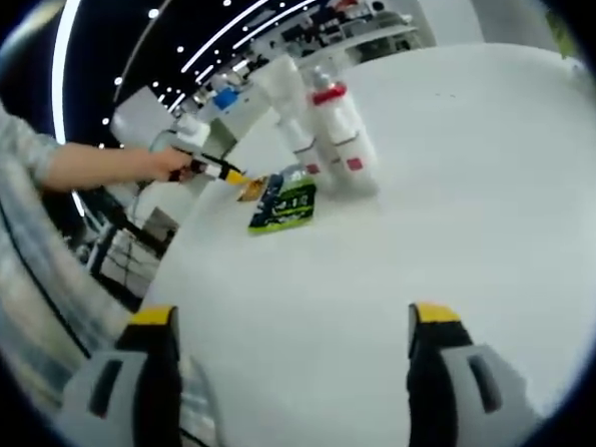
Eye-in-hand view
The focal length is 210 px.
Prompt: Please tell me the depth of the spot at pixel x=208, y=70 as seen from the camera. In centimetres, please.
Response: Somewhere near 393.6 cm.

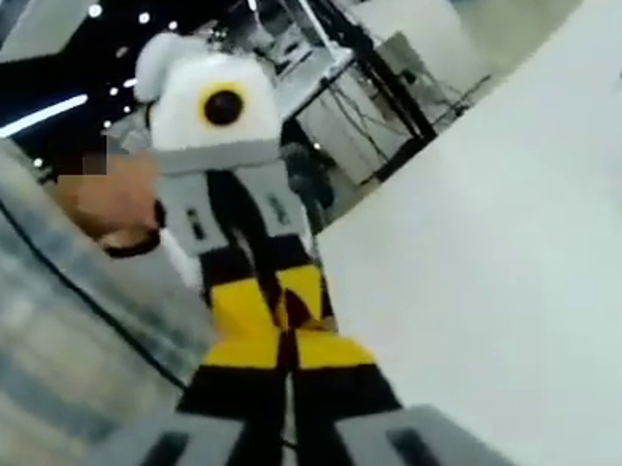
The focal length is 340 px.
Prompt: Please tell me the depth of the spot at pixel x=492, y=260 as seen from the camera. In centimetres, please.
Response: Somewhere near 29.4 cm.

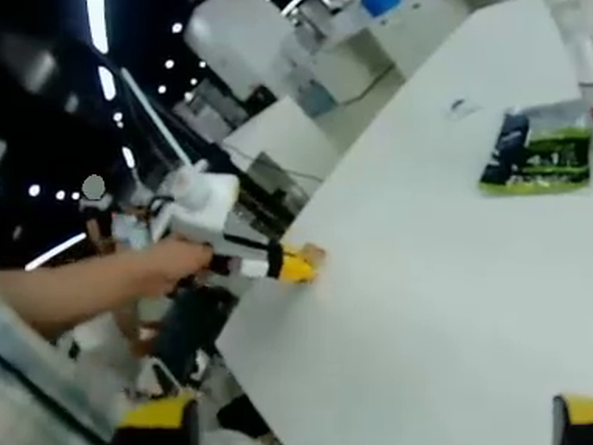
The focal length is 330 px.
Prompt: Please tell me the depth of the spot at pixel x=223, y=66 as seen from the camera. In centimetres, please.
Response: Somewhere near 424.6 cm.

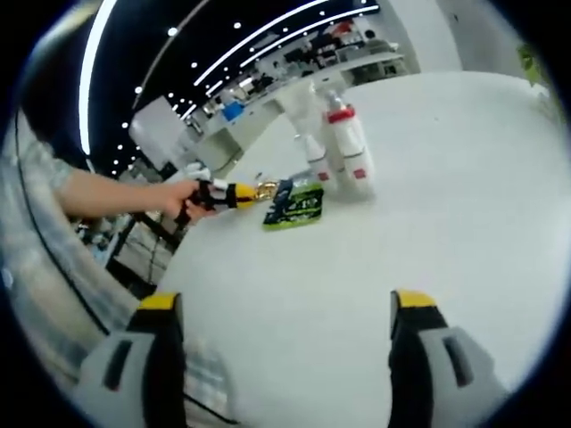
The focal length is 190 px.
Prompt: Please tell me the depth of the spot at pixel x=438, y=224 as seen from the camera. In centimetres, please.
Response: Somewhere near 17.0 cm.

